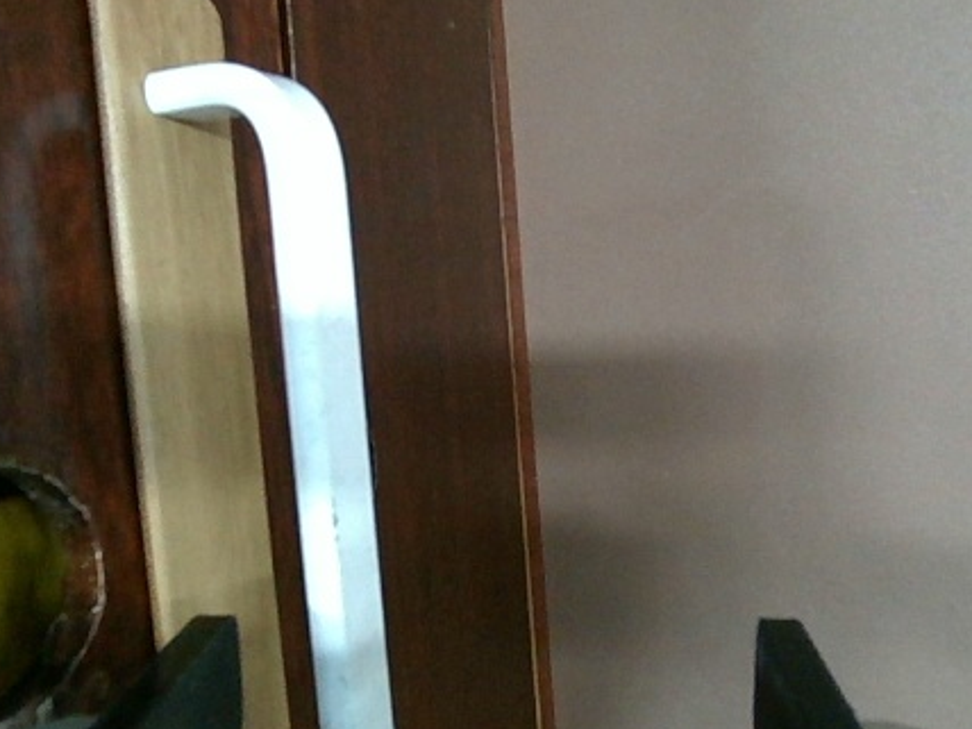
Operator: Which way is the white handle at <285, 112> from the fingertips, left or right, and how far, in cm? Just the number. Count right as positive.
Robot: -3.4
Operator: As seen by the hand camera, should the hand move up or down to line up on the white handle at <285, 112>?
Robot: up
